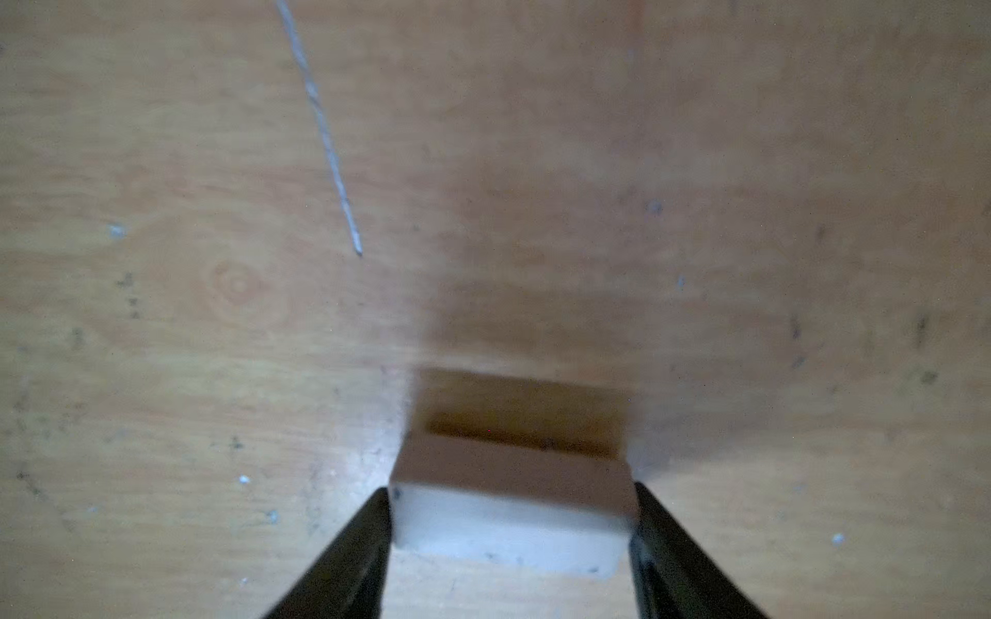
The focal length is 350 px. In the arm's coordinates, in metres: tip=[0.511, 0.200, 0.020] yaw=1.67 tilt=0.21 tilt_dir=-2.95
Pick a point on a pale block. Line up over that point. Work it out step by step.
Pale block: at (510, 515)
Where the gripper would land: (502, 504)
Offset right in the image ≈ 0.002 m
Offset up in the image ≈ 0.009 m, after correcting for the viewing angle (in raw pixels, the point is below the landing spot)
Image right, in the arm's axes = (cos(yaw), sin(yaw)) = (cos(1.67), sin(1.67)) = (-0.099, 0.995)
Image up, in the arm's axes = (-sin(yaw), cos(yaw)) = (-0.995, -0.099)
Move = offset right * image right + offset up * image up = 0.002 * (-0.099, 0.995) + 0.009 * (-0.995, -0.099) = (-0.009, 0.001) m
Goal = tip + move = (0.511, 0.200) + (-0.009, 0.001) = (0.502, 0.201) m
Length of the move = sqrt((-0.009)^2 + 0.001^2) = 0.009 m
Already lined up (within 0.02 m)? 0.009 < 0.02, so yes
